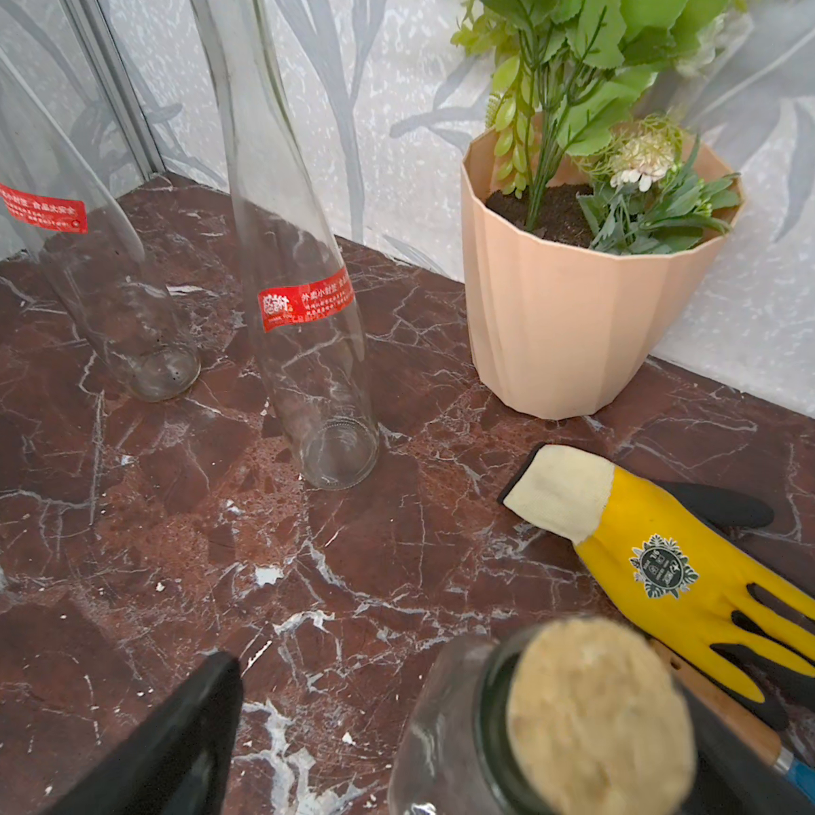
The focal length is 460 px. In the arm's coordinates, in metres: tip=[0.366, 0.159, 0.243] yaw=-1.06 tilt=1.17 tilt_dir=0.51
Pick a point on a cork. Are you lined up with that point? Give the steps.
Cork: at (599, 725)
Spot straight below the gripper: (434, 773)
Gap right in the image ~ 0.021 m
Gap up in the image ~ -0.013 m, after correcting for the viewing angle (in raw pixels, the point is above the landing spot)
Image right, in the arm's axes = (cos(yaw), sin(yaw)) = (cos(-1.06), sin(-1.06)) = (0.489, -0.872)
Image up, in the arm's axes = (-sin(yaw), cos(yaw)) = (0.872, 0.489)
Move = gap right * image right + gap up * image up = 0.021 * (0.489, -0.872) + (-0.013) * (0.872, 0.489) = (-0.001, -0.025) m
New position = tip + move = (0.366, 0.159) + (-0.001, -0.025) = (0.365, 0.134) m
Distance to move = sqrt((-0.001)**2 + (-0.025)**2) = 0.025 m
Lined up (within 0.02 m)? 0.025 >= 0.02, so no
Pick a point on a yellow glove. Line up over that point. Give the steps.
Yellow glove: at (680, 581)
Spot straight below the gripper: (434, 773)
Gap right in the image ~ 0.175 m
Gap up in the image ~ 0.102 m
Image right, in the arm's axes = (cos(yaw), sin(yaw)) = (cos(-1.06), sin(-1.06)) = (0.489, -0.872)
Image up, in the arm's axes = (-sin(yaw), cos(yaw)) = (0.872, 0.489)
Move = gap right * image right + gap up * image up = 0.175 * (0.489, -0.872) + 0.102 * (0.872, 0.489) = (0.175, -0.103) m
New position = tip + move = (0.366, 0.159) + (0.175, -0.103) = (0.541, 0.056) m
Distance to move = sqrt(0.175**2 + (-0.103)**2) = 0.203 m
Lined up already (within 0.02 m)? 0.203 >= 0.02, so no
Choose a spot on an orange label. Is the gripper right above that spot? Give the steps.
Orange label: at (314, 301)
Spot straight below the gripper: (434, 773)
Gap right in the image ~ -0.066 m
Gap up in the image ~ 0.184 m
Image right, in the arm's axes = (cos(yaw), sin(yaw)) = (cos(-1.06), sin(-1.06)) = (0.489, -0.872)
Image up, in the arm's axes = (-sin(yaw), cos(yaw)) = (0.872, 0.489)
Move = gap right * image right + gap up * image up = -0.066 * (0.489, -0.872) + 0.184 * (0.872, 0.489) = (0.128, 0.148) m
New position = tip + move = (0.366, 0.159) + (0.128, 0.148) = (0.494, 0.307) m
Distance to move = sqrt(0.128**2 + 0.148**2) = 0.196 m
Lined up (within 0.02 m)? 0.196 >= 0.02, so no
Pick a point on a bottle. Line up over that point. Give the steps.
Bottle: at (73, 227)
Spot straight below the gripper: (434, 773)
Gap right in the image ~ -0.250 m
Gap up in the image ~ 0.271 m
Image right, in the arm's axes = (cos(yaw), sin(yaw)) = (cos(-1.06), sin(-1.06)) = (0.489, -0.872)
Image up, in the arm's axes = (-sin(yaw), cos(yaw)) = (0.872, 0.489)
Move = gap right * image right + gap up * image up = -0.250 * (0.489, -0.872) + 0.271 * (0.872, 0.489) = (0.114, 0.351) m
New position = tip + move = (0.366, 0.159) + (0.114, 0.351) = (0.480, 0.510) m
Distance to move = sqrt(0.114**2 + 0.351**2) = 0.369 m
Lined up already (within 0.02 m)? 0.369 >= 0.02, so no
